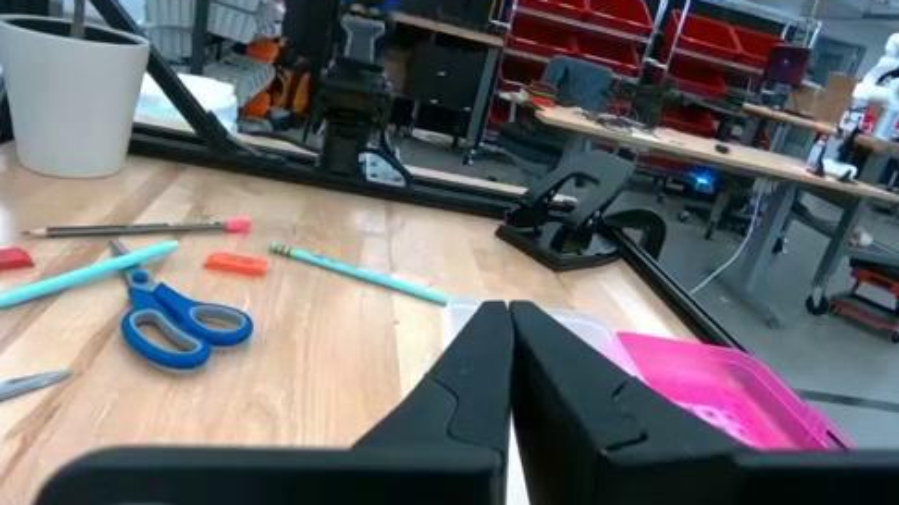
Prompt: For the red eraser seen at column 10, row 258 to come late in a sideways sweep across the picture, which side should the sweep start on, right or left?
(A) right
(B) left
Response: (A)

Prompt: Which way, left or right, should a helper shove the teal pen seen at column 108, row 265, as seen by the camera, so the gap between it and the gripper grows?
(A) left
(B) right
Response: (A)

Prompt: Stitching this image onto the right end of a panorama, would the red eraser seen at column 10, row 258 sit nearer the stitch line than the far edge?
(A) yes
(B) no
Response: (A)

